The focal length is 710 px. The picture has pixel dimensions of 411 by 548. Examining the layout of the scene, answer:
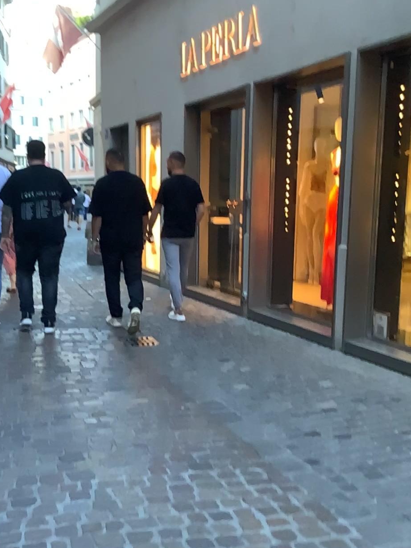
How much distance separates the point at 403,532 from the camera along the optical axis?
108 inches

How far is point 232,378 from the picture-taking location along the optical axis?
487cm

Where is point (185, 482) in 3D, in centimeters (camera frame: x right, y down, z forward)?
(-9, 94, 317)

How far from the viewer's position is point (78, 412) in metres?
4.12

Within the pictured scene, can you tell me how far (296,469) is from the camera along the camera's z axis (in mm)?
3374

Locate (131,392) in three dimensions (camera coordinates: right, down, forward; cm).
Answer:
(-47, 76, 455)

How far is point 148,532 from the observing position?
2655 mm

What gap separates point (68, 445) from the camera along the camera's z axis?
140 inches

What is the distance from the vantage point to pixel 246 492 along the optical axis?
3083mm

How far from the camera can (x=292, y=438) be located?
3.80 meters

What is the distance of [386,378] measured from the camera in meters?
4.67
